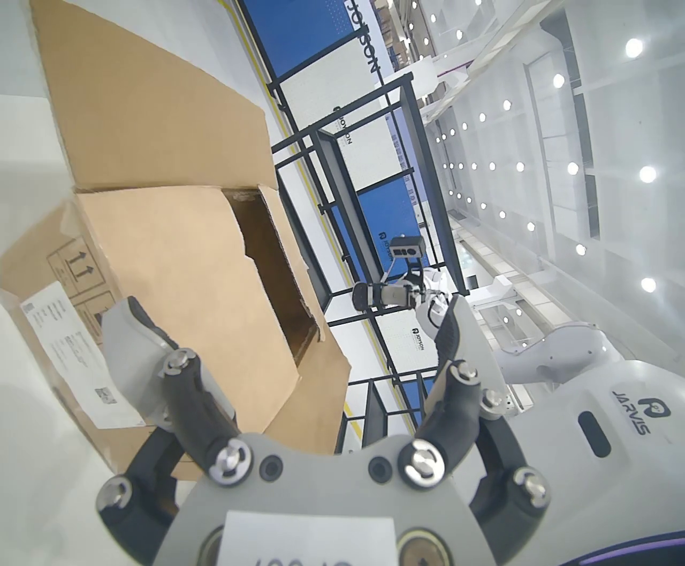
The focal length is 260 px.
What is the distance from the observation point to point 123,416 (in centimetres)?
19.4

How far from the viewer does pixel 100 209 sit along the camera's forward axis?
151 millimetres

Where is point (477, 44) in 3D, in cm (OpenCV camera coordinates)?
(250.7, -404.9, 394.3)

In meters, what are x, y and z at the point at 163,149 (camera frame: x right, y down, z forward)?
(-0.134, -0.113, 0.202)

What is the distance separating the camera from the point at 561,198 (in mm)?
4184

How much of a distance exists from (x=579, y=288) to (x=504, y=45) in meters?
4.111

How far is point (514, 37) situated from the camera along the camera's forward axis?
358.7 cm

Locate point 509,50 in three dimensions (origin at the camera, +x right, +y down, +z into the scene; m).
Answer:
(3.102, -4.027, 3.968)

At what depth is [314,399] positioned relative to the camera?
34.3cm

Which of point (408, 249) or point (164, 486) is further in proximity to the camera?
point (408, 249)

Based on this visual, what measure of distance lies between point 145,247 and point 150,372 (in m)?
0.134

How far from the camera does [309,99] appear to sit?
266.0 centimetres

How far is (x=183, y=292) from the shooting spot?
19.1 cm

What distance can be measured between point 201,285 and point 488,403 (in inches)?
7.99

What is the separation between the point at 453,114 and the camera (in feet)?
18.445

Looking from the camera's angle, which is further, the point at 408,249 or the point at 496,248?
the point at 496,248

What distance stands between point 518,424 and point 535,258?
5849mm

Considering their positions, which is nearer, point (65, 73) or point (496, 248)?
point (65, 73)

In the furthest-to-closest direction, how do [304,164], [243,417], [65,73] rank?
[304,164], [243,417], [65,73]

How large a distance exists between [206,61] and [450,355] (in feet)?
8.263

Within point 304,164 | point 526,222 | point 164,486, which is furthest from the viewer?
point 526,222

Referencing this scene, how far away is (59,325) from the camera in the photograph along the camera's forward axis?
0.180 meters

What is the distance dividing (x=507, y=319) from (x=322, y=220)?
4.203 m
